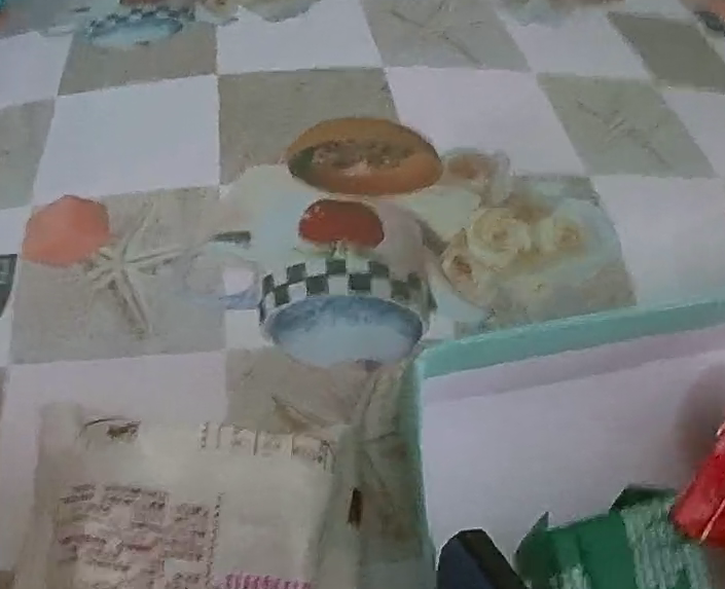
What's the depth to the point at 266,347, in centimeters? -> 17.5 cm.
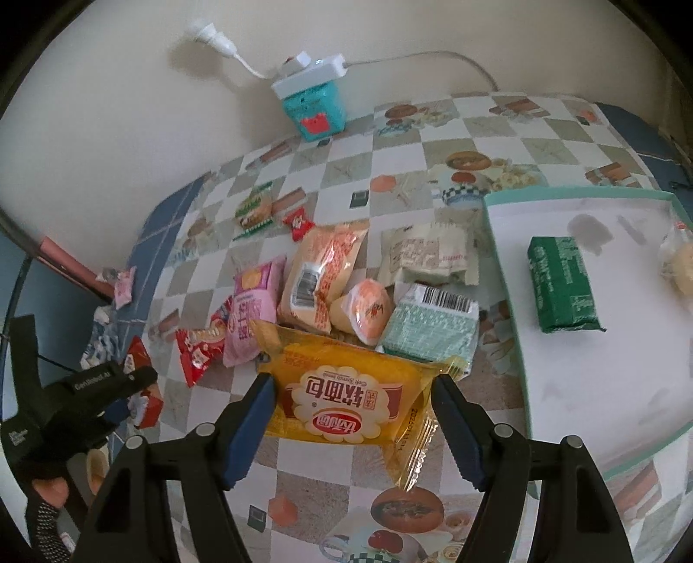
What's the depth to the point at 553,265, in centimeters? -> 15.0 cm.
